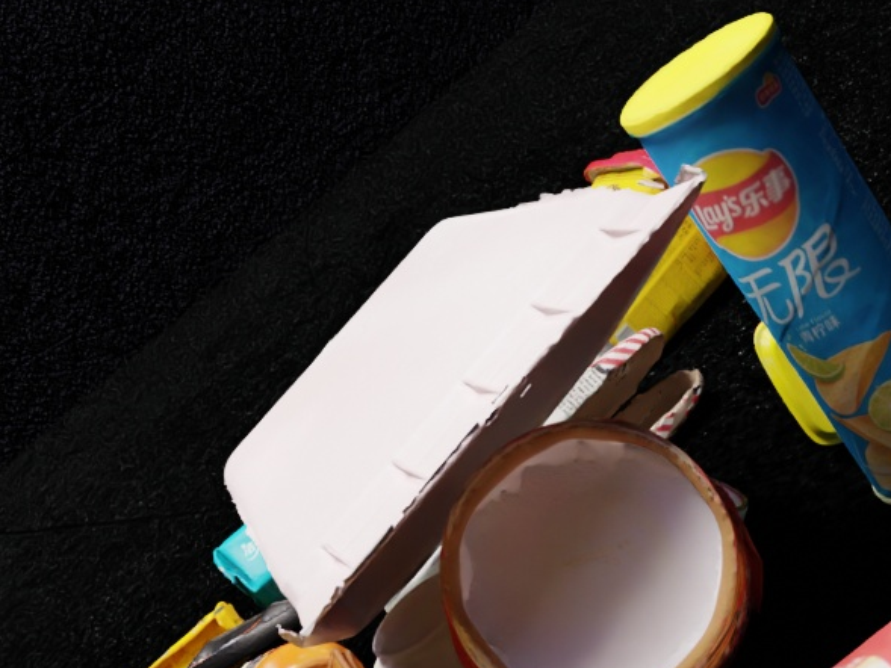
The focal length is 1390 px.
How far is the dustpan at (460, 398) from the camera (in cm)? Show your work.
Endpoints: (697, 170), (299, 635)
Physical span ≈ 26.9 cm
Span in pixels = sqrt((697 - 299)^2 + (635 - 170)^2) = 612 px
Depth = focal length * physical span / span in pixels = 1390 * 26.9 / 612 = 61.1 cm
